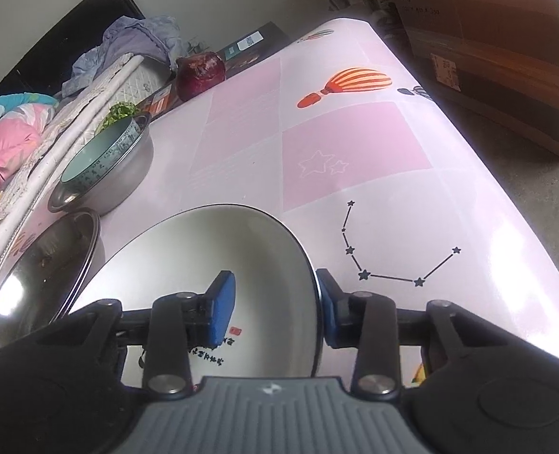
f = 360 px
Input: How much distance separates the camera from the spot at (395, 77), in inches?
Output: About 12 in.
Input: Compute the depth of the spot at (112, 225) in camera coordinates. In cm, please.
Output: About 35 cm.
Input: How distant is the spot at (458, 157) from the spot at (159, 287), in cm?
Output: About 20 cm.
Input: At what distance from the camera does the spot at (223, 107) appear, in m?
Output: About 0.41 m.
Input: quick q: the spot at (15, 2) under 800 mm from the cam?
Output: No.
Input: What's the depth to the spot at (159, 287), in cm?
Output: About 20 cm.
